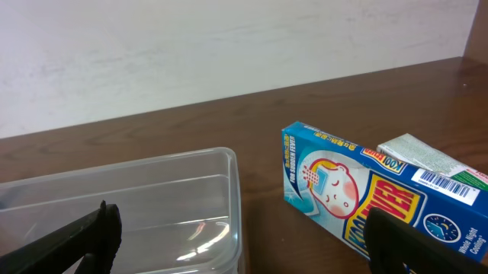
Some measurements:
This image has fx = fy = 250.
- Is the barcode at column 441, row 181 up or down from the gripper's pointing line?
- Move down.
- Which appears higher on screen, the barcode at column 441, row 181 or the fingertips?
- In the image, the barcode at column 441, row 181 appears higher than the fingertips.
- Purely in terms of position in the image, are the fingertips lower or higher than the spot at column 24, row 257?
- The fingertips are higher in the image.
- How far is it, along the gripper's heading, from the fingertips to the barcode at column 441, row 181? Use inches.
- 2.7 inches ahead.
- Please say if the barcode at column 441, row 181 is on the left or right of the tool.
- It's right for the barcode at column 441, row 181.
